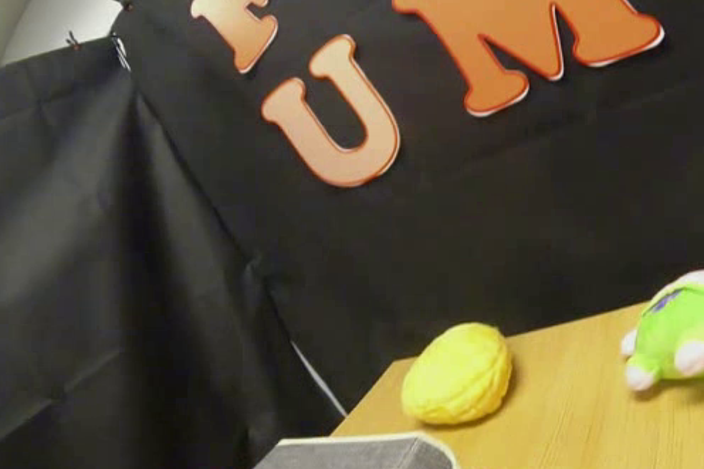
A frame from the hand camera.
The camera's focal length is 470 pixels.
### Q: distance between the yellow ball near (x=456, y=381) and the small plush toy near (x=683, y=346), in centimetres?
about 29.3 centimetres

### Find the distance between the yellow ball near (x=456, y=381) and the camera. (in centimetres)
about 58.0 centimetres

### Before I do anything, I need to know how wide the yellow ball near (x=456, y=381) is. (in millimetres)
about 139 millimetres

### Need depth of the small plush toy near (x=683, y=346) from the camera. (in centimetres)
about 36.4 centimetres

